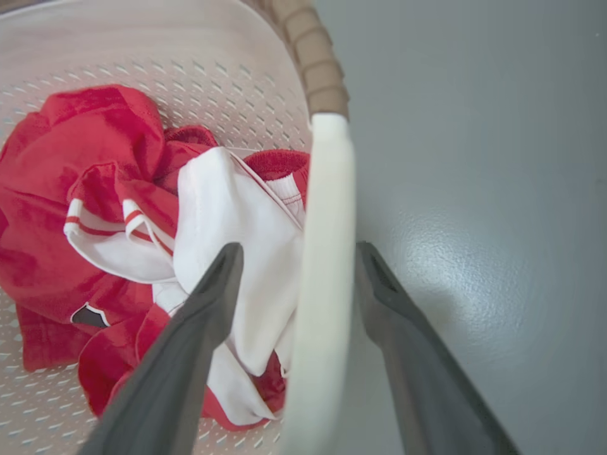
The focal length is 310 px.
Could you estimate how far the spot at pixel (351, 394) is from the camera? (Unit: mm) 191mm.
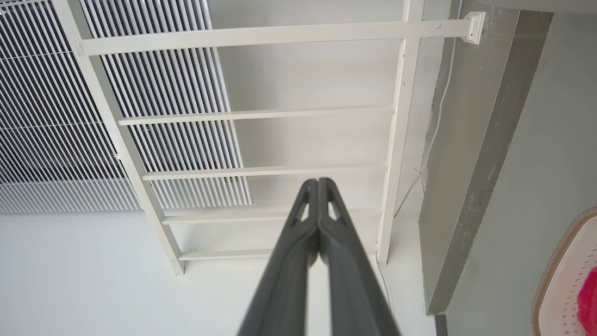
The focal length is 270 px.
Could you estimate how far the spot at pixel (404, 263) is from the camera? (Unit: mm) 1056mm.
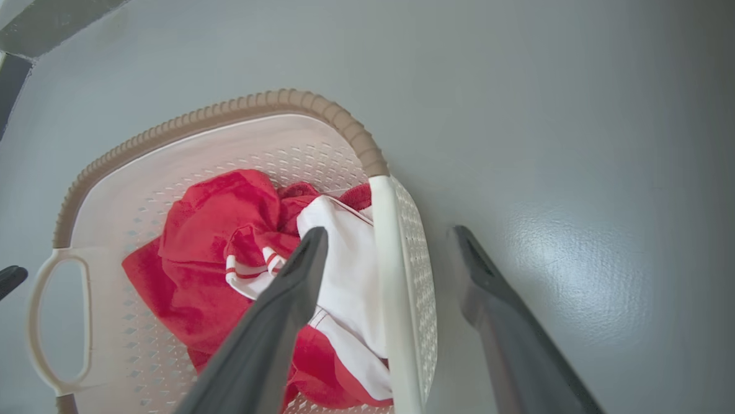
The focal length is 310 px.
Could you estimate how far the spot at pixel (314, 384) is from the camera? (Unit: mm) 208mm.
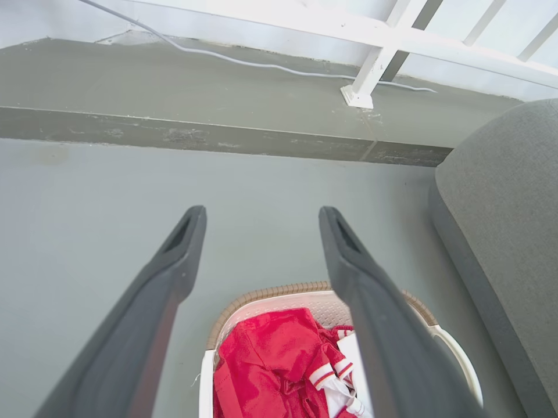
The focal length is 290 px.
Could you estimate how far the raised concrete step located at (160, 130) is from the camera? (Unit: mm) 521mm.
